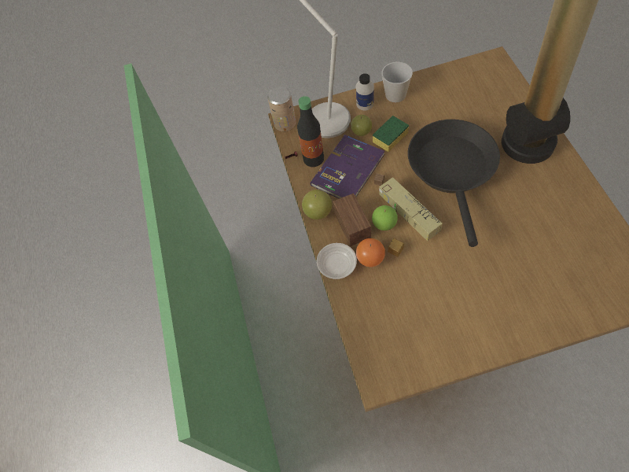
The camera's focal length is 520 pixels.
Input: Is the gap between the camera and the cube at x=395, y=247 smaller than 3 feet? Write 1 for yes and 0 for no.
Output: 0
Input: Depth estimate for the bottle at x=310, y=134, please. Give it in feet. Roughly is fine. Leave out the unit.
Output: 4
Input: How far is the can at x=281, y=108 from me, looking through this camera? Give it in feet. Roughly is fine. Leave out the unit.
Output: 5
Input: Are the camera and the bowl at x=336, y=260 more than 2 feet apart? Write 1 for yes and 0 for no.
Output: 1
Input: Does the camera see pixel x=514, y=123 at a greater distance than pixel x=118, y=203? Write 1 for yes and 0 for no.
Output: 0
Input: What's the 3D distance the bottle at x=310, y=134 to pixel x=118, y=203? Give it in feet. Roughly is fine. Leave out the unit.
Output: 5
